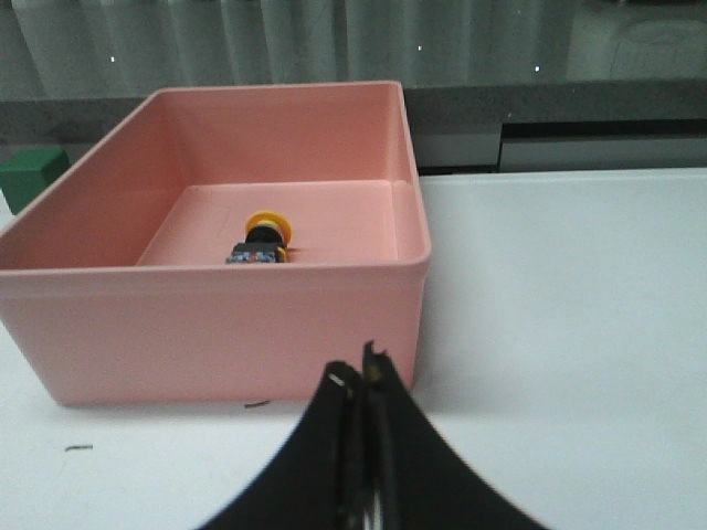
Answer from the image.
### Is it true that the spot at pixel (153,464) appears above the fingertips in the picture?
No.

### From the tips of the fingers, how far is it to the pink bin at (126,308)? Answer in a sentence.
From the end effector fingertips to the pink bin at (126,308) it is 20.6 centimeters.

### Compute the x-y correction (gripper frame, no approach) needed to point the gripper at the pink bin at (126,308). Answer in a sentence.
Aligning the claw with the pink bin at (126,308) in the gripper frame takes 12.1 centimeters to the left and 5.7 centimeters down.

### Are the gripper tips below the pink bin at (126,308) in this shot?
Yes.

